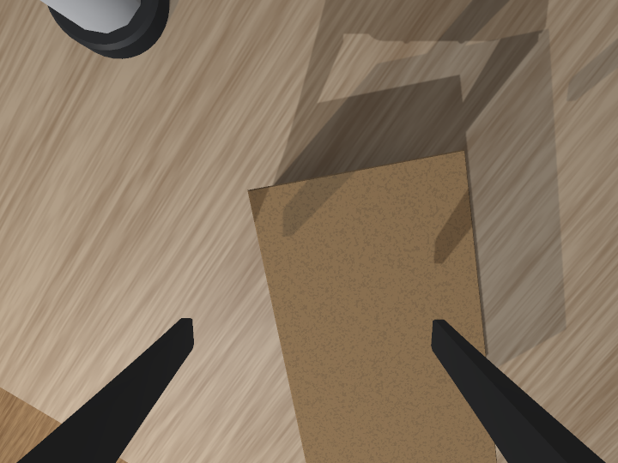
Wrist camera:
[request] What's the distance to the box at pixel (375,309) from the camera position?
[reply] around 0.184 m
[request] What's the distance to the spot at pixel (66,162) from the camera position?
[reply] around 0.272 m
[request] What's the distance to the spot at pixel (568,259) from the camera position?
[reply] around 0.278 m
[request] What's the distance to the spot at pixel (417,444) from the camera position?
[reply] around 0.198 m
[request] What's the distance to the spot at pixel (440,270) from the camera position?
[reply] around 0.180 m
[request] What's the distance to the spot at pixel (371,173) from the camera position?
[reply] around 0.171 m
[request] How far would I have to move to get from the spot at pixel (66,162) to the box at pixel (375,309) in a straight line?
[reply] around 0.291 m
